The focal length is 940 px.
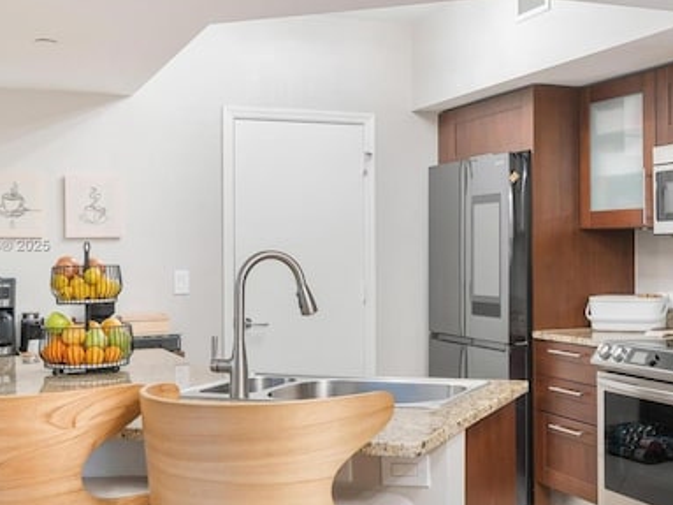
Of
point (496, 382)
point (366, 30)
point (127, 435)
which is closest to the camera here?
point (127, 435)

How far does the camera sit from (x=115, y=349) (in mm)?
3111

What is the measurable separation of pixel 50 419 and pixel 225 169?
308 cm

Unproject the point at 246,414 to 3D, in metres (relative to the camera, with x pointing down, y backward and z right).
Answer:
(0.32, -1.87, -0.18)

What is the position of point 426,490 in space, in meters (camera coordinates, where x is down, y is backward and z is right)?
(0.59, -2.33, 0.22)

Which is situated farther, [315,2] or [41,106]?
[41,106]

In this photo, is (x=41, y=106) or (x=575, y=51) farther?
(x=41, y=106)

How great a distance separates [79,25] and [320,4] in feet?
3.02

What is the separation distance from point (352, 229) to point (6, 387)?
2.76m

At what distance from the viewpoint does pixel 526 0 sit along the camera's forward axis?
4423 millimetres

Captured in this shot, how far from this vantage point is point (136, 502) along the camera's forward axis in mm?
2293

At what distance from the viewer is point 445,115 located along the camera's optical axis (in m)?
5.51

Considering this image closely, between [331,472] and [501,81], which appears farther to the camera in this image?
[501,81]

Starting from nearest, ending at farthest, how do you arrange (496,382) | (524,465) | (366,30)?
(496,382), (524,465), (366,30)

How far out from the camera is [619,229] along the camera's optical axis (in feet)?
15.8

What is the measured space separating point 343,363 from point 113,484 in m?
2.93

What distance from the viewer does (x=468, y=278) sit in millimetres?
5025

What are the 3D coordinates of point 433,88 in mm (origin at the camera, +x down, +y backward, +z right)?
(-928, -5316, 550)

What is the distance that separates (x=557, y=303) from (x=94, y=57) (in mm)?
2471

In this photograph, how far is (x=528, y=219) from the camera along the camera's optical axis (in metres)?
4.62

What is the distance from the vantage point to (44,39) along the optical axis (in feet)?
12.1

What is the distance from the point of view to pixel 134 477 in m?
2.60

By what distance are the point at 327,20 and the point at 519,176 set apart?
1526mm
